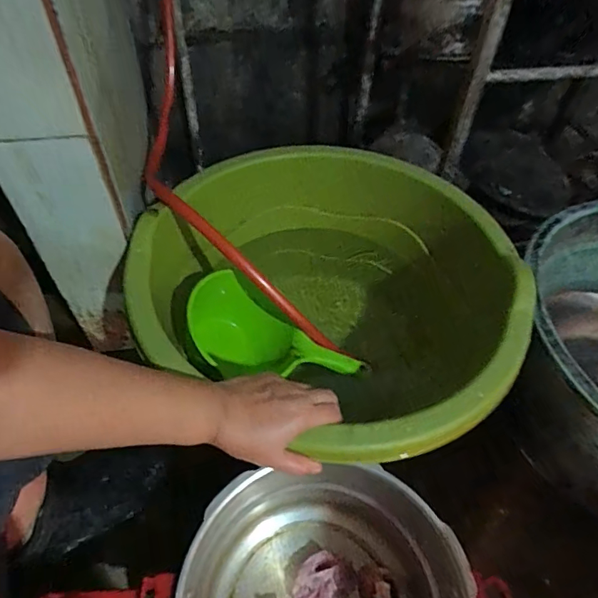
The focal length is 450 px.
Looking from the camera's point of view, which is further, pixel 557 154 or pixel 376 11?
pixel 557 154

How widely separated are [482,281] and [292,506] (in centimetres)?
47.0

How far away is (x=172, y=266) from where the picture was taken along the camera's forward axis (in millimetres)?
647

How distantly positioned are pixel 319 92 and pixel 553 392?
2.629ft

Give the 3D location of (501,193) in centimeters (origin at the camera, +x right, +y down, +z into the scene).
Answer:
(44.9, -23.4, 100.7)

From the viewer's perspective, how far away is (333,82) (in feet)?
3.46

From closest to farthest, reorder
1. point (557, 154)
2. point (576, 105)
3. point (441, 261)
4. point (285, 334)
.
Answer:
point (285, 334) → point (441, 261) → point (576, 105) → point (557, 154)

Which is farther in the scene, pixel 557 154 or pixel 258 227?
pixel 557 154

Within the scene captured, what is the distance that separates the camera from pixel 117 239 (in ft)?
1.93

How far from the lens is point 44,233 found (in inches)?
21.99

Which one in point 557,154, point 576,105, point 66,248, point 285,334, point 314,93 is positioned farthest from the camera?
point 557,154

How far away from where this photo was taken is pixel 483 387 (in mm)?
474

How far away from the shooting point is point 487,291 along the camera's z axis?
30.15 inches

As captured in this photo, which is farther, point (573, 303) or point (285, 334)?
point (573, 303)

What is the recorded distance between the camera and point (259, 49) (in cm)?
96.9

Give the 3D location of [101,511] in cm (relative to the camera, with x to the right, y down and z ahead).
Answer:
(-24.9, 26.8, 57.2)

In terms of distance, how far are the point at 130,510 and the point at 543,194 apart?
1.03 m

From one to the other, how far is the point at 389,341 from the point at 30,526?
0.59 m

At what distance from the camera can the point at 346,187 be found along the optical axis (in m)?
0.77

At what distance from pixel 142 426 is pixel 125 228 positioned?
1.007ft

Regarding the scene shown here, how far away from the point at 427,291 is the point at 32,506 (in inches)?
25.26

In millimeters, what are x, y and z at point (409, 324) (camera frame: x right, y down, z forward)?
(198, 47, 813)

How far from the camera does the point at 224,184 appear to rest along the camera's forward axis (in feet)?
2.35
